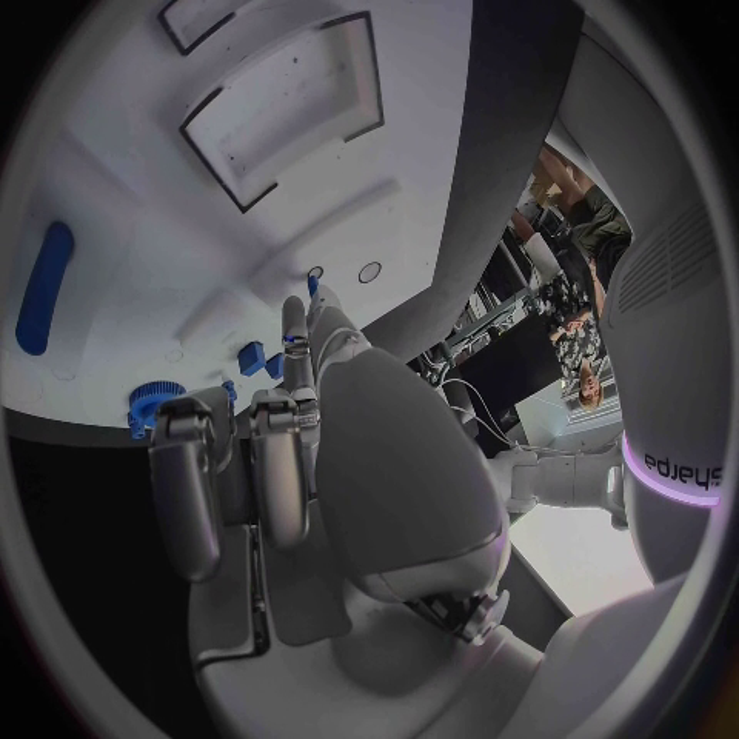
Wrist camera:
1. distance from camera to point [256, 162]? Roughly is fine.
6 cm
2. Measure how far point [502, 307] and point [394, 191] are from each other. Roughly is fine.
128 cm
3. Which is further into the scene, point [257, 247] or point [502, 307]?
point [502, 307]
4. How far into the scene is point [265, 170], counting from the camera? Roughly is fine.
6 cm
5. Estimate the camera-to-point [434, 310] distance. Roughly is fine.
38 cm
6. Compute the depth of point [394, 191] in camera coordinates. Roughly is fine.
12 cm
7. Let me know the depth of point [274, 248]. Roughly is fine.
11 cm
